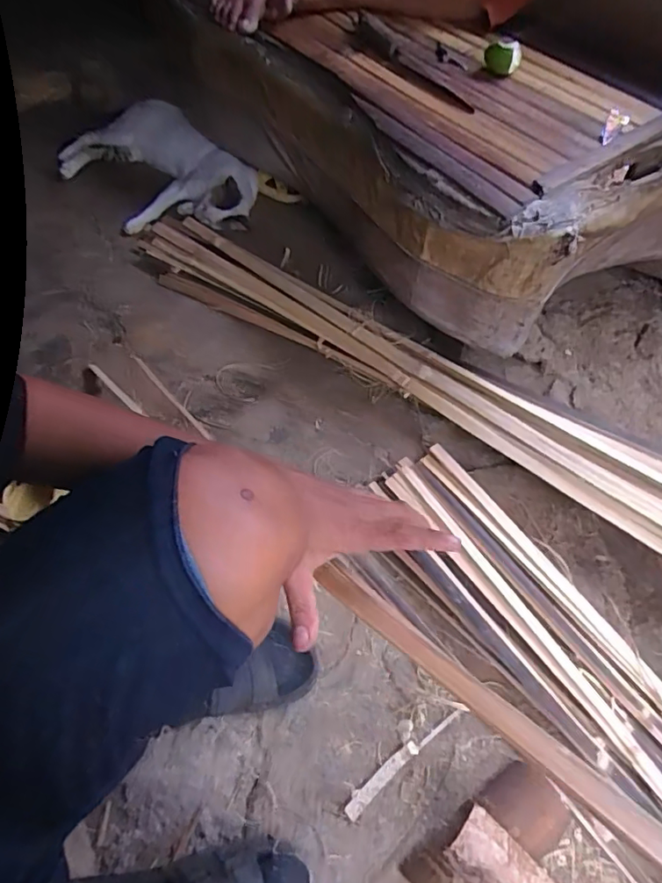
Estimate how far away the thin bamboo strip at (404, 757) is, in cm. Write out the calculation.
Opposite edges: (347, 819), (461, 706)
Physical span ~ 18.9 cm
Apparent span = sqrt((461 - 347)**2 + (819 - 706)**2) = 161 px
Focal length ~ 560 px
Distance = focal length * physical span / apparent span = 560 * 18.9 / 161 = 65.7 cm
